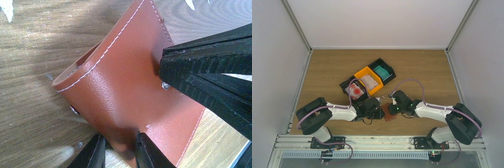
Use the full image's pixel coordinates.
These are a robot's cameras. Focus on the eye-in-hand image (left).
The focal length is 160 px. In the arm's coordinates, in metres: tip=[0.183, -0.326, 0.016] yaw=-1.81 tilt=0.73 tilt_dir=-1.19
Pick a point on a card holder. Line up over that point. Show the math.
Card holder: pixel (119, 80)
Spot straight below the gripper: (119, 144)
Offset right in the picture ≈ -0.008 m
Offset up in the picture ≈ 0.038 m
Picture right, in the arm's axes = (cos(yaw), sin(yaw)) = (cos(-1.81), sin(-1.81)) = (-0.237, -0.972)
Picture up, in the arm's axes = (-sin(yaw), cos(yaw)) = (0.972, -0.237)
Move = offset right · picture right + offset up · picture up = -0.008 · (-0.237, -0.972) + 0.038 · (0.972, -0.237) = (0.039, -0.001) m
Target = tip + move = (0.183, -0.326) + (0.039, -0.001) = (0.222, -0.327) m
Length of the move = √(0.039² + (-0.001)²) = 0.039 m
Lined up before the move (within 0.02 m)? 0.039 ≥ 0.02, so no
